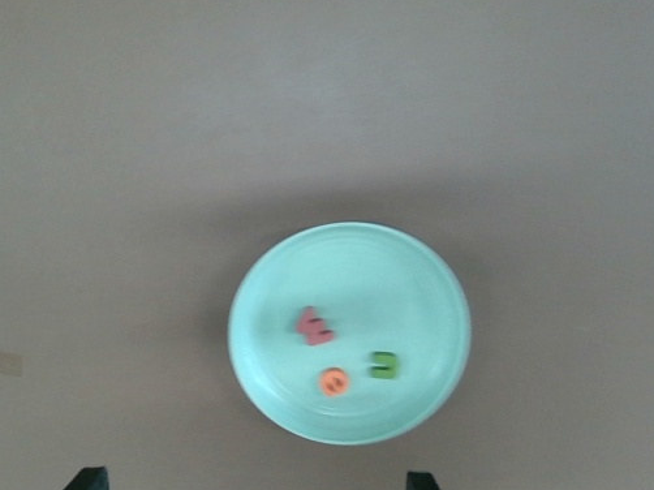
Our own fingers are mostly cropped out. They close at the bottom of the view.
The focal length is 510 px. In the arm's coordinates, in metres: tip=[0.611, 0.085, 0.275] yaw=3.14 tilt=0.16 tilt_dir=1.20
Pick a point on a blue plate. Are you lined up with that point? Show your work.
Blue plate: pixel (360, 291)
Going straight down, the gripper lands at: (297, 281)
Error right in the picture ~ 0.053 m
Error up in the picture ~ -0.009 m
Picture right, in the arm's axes = (cos(yaw), sin(yaw)) = (cos(3.14), sin(3.14)) = (-1.000, 0.002)
Picture up, in the arm's axes = (-sin(yaw), cos(yaw)) = (-0.002, -1.000)
Move = error right * picture right + error up * picture up = 0.053 * (-1.000, 0.002) + (-0.009) * (-0.002, -1.000) = (-0.053, 0.009) m
Goal = tip + move = (0.611, 0.085) + (-0.053, 0.009) = (0.558, 0.094) m
Length of the move = sqrt((-0.053)**2 + 0.009**2) = 0.054 m
Lined up (within 0.02 m)? 0.054 >= 0.02, so no
